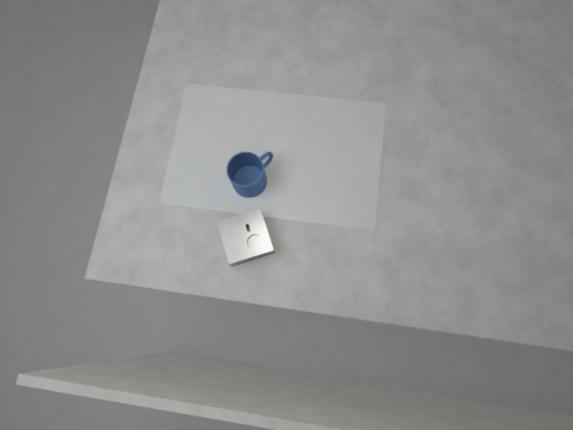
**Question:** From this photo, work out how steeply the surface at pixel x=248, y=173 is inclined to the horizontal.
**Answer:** 0 degrees

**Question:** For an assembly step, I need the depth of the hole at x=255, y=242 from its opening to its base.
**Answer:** 1.2 cm

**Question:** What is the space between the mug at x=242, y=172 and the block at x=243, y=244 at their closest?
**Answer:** 4.2 cm

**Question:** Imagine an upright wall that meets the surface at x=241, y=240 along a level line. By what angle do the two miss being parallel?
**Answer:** 90 degrees

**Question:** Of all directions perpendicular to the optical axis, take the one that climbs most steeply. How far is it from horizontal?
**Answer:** 16 degrees

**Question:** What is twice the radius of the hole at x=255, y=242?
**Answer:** 3.9 cm

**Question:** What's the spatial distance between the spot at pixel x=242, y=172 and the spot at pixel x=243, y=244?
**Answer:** 19.6 cm

